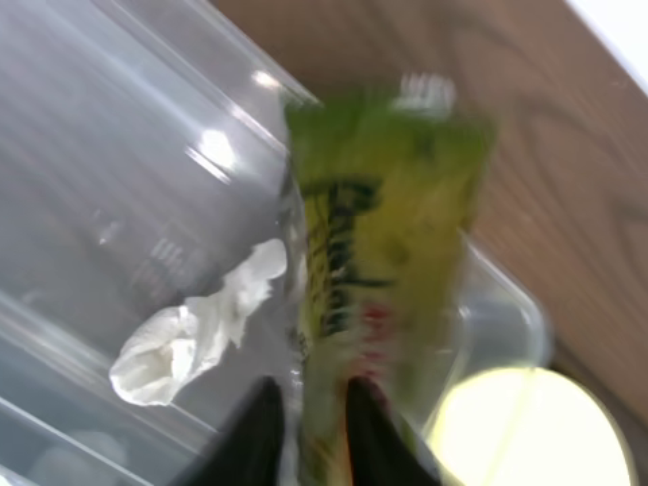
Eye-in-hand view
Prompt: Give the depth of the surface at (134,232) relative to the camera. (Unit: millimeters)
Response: The depth is 209 millimeters.

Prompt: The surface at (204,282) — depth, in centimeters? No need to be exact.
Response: Estimated at 22 centimeters.

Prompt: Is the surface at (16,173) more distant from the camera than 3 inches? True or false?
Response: True.

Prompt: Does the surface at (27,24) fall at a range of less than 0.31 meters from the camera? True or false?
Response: True.

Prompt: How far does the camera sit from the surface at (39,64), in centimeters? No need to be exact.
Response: Around 20 centimeters.

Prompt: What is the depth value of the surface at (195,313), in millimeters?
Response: 205 millimeters.

